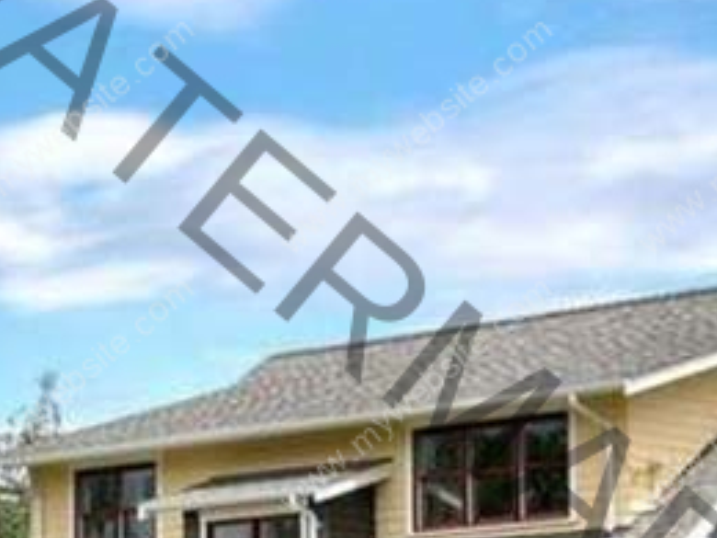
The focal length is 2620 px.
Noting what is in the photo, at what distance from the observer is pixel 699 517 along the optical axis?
95.0 feet

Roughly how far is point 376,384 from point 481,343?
5.27ft

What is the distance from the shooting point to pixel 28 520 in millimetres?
39808

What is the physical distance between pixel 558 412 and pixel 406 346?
6.41 meters

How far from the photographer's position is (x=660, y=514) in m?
29.4

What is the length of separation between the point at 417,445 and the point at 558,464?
216 centimetres

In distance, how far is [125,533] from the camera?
3532cm

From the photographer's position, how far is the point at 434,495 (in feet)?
103

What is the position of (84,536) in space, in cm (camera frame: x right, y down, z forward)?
(-375, 365, 3588)

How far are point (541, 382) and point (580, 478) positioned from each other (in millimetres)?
1207

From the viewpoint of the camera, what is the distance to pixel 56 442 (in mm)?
35765

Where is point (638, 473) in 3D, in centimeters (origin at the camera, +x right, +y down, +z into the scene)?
(319, 232, 2971)

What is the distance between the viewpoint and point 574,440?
30019 millimetres

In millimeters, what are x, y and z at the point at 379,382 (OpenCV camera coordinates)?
(269, 1472, 34145)

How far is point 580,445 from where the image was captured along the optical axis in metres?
29.9

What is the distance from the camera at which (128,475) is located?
3533cm
